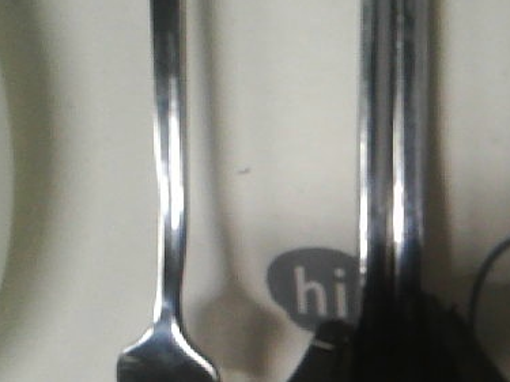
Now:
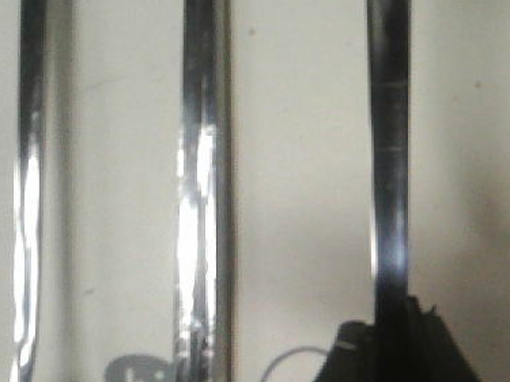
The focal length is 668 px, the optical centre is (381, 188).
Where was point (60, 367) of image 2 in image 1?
[212, 268]
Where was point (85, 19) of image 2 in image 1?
out of view
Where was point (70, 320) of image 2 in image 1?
[222, 208]
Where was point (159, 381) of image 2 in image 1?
[339, 280]
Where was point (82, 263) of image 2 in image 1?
[234, 134]
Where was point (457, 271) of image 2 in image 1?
out of view
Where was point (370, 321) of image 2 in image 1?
out of view
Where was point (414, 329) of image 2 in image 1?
on the gripper
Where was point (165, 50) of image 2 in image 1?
out of view
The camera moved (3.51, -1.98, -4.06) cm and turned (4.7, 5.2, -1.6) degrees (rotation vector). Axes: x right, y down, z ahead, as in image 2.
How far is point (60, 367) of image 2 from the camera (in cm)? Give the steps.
In image 1: (212, 268)
Lens distortion: small
With the camera's turn undone = (212, 268) rotated by (-4.7, -5.2, 1.6) degrees = (140, 322)
Disparity in x = 140 - 60 = 80 px
Pixels from centre = 140 - 381 = -241 px
Depth = (focal length * move right - pixels from centre * move ahead) / disparity = (668 * 3.51 - (-241) * (-4.06)) / 80 = (2344.68 - 978.46) / 80 = 1366.22 / 80 = 17.1 cm
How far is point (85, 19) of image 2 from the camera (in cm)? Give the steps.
In image 1: out of view, so can't triangulate
Depth by eye ~ 16.4 cm
